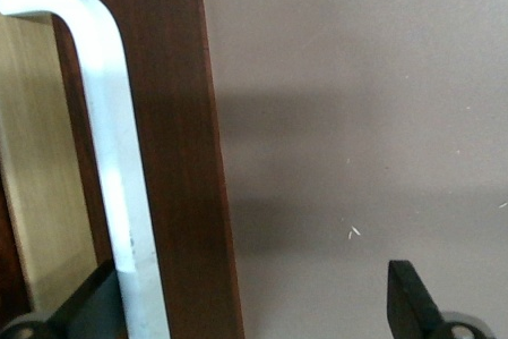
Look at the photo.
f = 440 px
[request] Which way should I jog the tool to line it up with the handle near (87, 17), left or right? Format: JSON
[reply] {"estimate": "left"}
